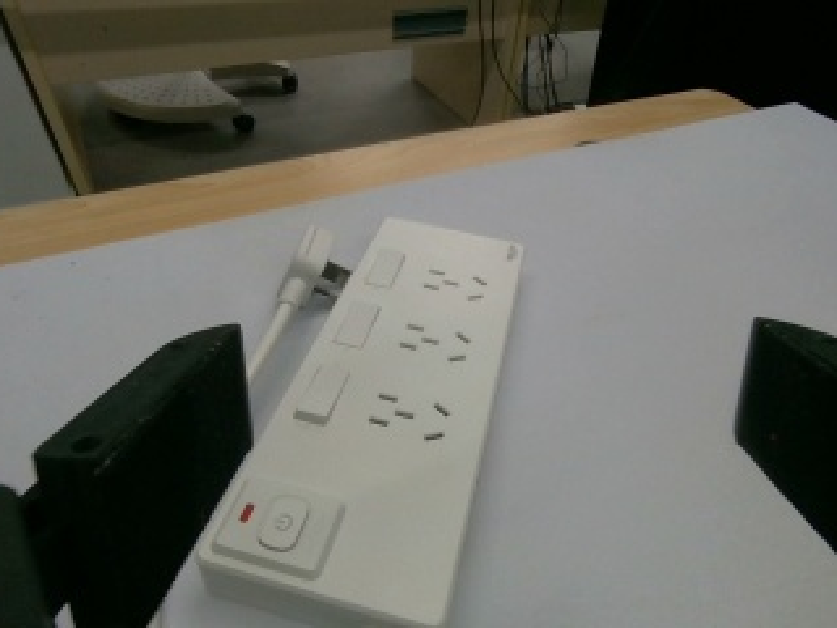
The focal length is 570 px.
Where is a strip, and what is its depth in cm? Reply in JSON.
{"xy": [385, 404], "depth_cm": 23.8}
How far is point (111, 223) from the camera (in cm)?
38.5
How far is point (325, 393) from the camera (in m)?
0.24
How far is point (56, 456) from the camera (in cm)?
6.0
